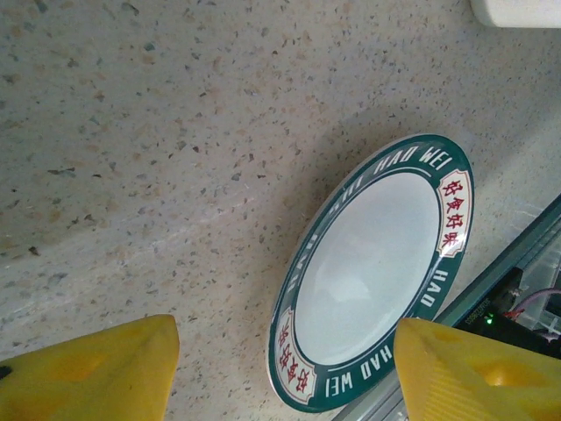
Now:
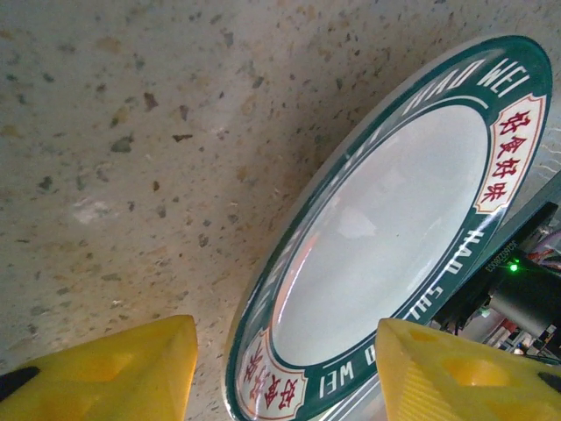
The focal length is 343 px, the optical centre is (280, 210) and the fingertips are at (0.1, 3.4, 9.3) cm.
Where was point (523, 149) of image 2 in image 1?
[464, 207]
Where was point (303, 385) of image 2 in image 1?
[313, 379]
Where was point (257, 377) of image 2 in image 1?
[284, 349]
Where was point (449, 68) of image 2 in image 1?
[397, 149]
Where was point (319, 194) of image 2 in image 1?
[326, 212]
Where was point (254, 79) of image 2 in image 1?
[296, 150]
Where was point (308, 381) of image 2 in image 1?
[316, 378]
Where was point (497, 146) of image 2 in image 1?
[445, 204]
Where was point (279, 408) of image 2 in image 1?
[296, 389]
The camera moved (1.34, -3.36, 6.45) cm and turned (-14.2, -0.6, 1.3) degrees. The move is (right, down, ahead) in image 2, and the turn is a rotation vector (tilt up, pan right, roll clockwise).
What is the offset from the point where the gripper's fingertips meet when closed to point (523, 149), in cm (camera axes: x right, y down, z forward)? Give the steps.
Match in image 1: (464, 207)
Lens distortion: small
Without the rotation = (464, 207) rotated by (14.2, 0.6, -1.3) degrees = (474, 115)
Parallax in x = 474 − 523 = -49 px
Pixels from centre = 474 − 280 = 194 px
Depth = (focal length × move right − pixels from centre × move ahead) / parallax = (343 × 1.34 − 194 × 6.45) / (-49) = (459.62 − 1251.3) / (-49) = -791.68 / (-49) = 16.2 cm
Right of the camera ≈ 11.7 cm
Down from the camera ≈ -2.9 cm
From the fingertips = (right, down, depth) − fingertips = (11.7, -2.9, 16.2) − (0.1, 3.4, 9.3) = (11.6, -6.3, 6.9) cm
Would closing now pinch that exact spot? no
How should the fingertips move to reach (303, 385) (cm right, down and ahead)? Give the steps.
Match in image 1: (313, 379)
Lens distortion: small
Without the rotation = (313, 379) rotated by (14.2, 0.6, -1.3) degrees = (316, 282)
Parallax in y = 282 − 385 = -103 px
Pixels from centre = 282 − 210 = 72 px
Depth = (focal length × move down − pixels from centre × move ahead) / parallax = (343 × (-3.36) − 72 × 6.45) / (-103) = (-1152.48 − 464.4) / (-103) = -1616.88 / (-103) = 15.7 cm
Right of the camera ≈ 1.1 cm
Down from the camera ≈ 8.2 cm
From the fingertips = (right, down, depth) − fingertips = (1.1, 8.2, 15.7) − (0.1, 3.4, 9.3) = (1.0, 4.8, 6.4) cm
Would closing now pinch that exact spot? no
